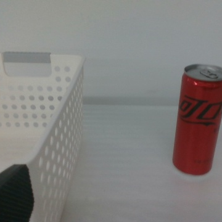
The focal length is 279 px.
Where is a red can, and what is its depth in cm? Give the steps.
Position in the image: (200, 120)
Edge pixels: (189, 174), (208, 64)
Apparent size = √((208 − 189)² + (174 − 64)²) = 112 px
Actual size ≈ 14.9 cm
Depth = focal length × actual size ÷ apparent size = 279 × 14.9 ÷ 112 = 37.1 cm
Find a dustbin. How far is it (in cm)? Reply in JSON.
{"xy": [12, 123], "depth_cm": 45.5}
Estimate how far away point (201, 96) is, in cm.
32.7
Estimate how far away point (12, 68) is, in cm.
43.1
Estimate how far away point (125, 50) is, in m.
0.576
